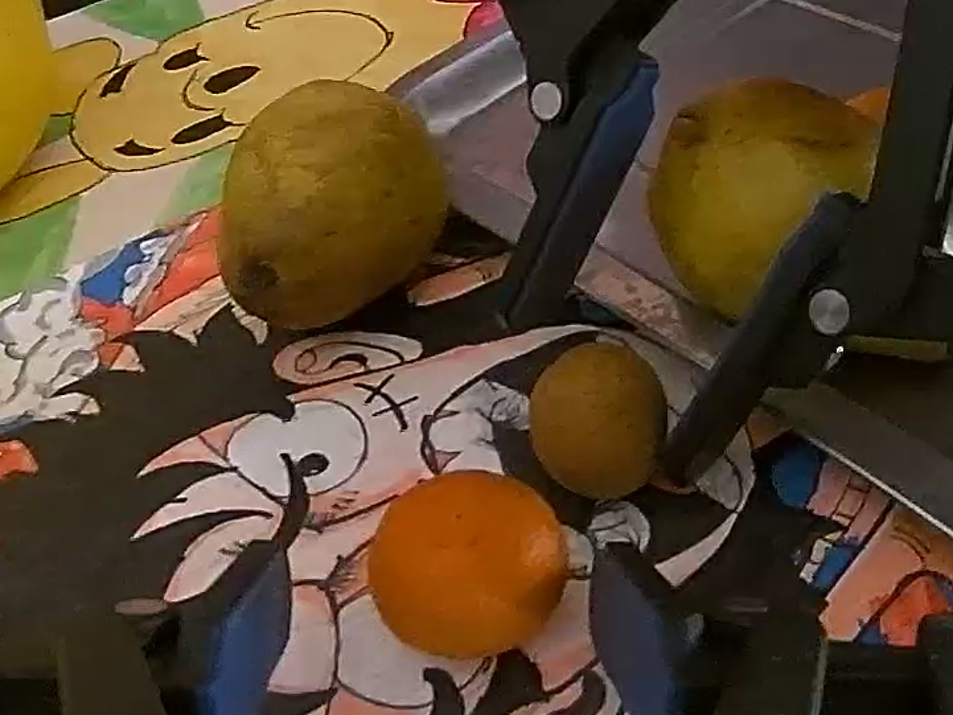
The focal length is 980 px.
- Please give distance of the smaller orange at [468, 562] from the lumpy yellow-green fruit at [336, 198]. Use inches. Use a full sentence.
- As the crow flies, the smaller orange at [468, 562] to the lumpy yellow-green fruit at [336, 198] is 3.7 in.
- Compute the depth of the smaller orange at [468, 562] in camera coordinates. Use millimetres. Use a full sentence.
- From the viewpoint of this photo, the smaller orange at [468, 562] is 153 mm away.
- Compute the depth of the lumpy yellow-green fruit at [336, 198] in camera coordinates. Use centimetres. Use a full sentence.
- Looking through the camera, the lumpy yellow-green fruit at [336, 198] is about 21.5 cm away.
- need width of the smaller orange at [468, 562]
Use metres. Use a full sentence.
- Width-wise, the smaller orange at [468, 562] comes in at 0.033 m.
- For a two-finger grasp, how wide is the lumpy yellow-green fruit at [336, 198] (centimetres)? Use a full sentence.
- Width-wise, the lumpy yellow-green fruit at [336, 198] comes in at 5.9 cm.
